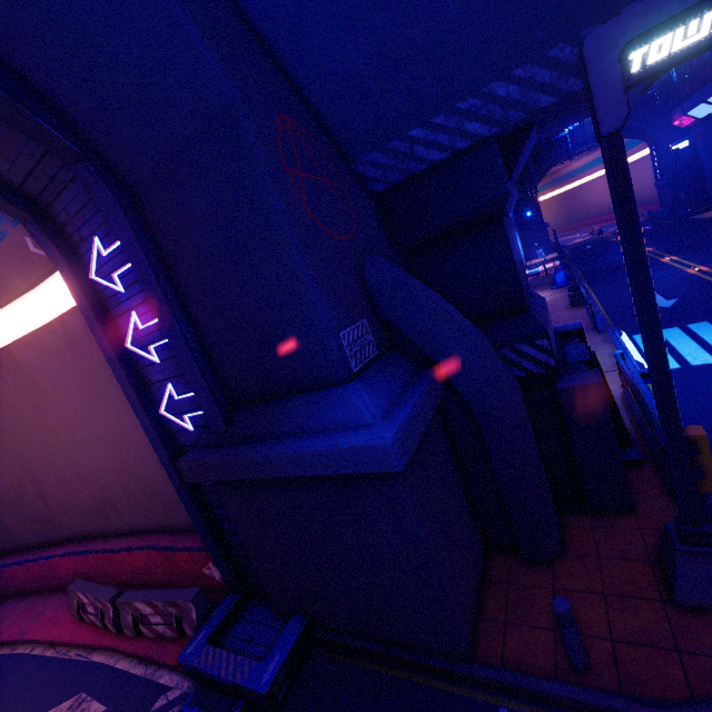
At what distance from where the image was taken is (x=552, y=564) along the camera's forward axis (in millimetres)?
6246

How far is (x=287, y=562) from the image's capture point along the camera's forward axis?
6.47 m

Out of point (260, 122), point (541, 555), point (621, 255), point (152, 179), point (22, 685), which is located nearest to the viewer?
point (260, 122)

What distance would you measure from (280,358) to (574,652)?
5.54 m

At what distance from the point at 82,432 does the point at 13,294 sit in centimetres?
387

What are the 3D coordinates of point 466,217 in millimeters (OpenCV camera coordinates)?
(2106, -2635, 6773)

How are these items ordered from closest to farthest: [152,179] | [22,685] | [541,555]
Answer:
[152,179] < [541,555] < [22,685]

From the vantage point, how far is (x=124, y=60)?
4.30 m

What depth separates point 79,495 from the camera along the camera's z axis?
10859 millimetres

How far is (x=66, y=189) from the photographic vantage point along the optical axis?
594cm

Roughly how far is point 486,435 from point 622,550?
10.0 ft

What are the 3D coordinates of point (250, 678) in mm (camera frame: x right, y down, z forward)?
(-1780, 5453, 6027)

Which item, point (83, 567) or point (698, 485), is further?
point (83, 567)

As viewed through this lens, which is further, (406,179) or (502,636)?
(406,179)

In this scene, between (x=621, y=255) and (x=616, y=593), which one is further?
(x=621, y=255)

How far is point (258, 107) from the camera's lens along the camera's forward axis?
15.0 ft

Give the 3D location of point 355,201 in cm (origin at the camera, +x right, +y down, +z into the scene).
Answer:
(-1, -276, 637)

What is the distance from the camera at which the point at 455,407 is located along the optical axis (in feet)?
20.6

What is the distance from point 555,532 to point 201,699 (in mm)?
6892

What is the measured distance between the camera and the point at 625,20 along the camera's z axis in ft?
11.5

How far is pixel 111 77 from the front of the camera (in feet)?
14.7

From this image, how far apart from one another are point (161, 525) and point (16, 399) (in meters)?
5.63

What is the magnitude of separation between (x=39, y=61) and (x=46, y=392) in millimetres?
8407
